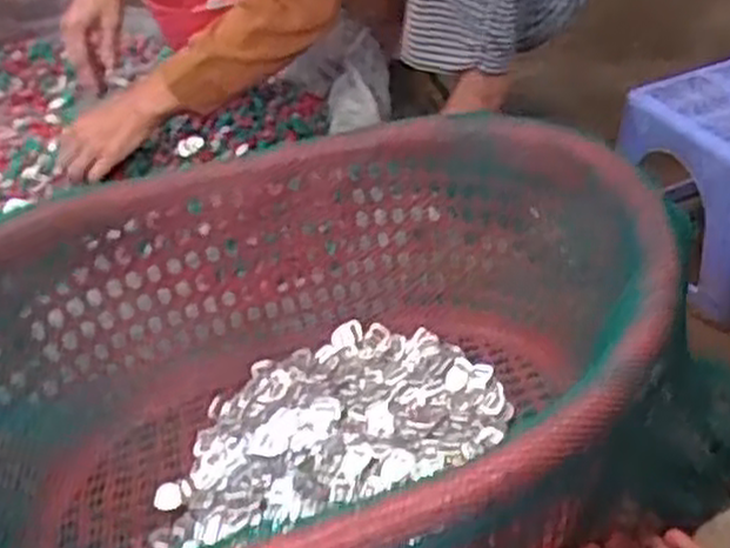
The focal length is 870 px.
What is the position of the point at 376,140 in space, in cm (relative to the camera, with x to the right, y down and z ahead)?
(1.3, -11.3, 74.7)

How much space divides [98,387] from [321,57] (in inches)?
23.53

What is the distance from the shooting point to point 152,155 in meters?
1.12

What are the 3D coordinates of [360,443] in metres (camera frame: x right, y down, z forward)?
(0.000, 0.133, 0.698)

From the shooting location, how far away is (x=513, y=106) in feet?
4.94

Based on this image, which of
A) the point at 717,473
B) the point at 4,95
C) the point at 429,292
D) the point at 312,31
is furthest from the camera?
the point at 4,95

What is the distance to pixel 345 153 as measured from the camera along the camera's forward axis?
29.57 inches

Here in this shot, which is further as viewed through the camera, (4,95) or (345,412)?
(4,95)

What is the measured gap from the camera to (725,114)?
94.1 cm

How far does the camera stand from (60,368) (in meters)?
0.75

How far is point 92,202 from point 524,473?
0.43m

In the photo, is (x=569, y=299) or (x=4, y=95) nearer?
(x=569, y=299)

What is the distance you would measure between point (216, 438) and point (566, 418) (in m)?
0.36

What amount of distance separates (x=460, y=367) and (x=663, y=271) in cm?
25.4

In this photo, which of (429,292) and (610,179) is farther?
(429,292)

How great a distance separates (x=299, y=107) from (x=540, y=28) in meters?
0.32

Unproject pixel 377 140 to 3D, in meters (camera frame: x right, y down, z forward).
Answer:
(0.014, -0.113, 0.747)

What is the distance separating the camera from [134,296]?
76.0cm

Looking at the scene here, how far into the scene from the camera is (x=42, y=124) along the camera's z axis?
4.063 ft

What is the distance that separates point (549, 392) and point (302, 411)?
0.671ft

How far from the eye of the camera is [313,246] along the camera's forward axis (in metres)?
0.79

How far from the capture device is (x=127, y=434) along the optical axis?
780mm

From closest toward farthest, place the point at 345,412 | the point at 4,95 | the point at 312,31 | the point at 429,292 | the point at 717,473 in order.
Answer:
the point at 717,473 → the point at 345,412 → the point at 429,292 → the point at 312,31 → the point at 4,95
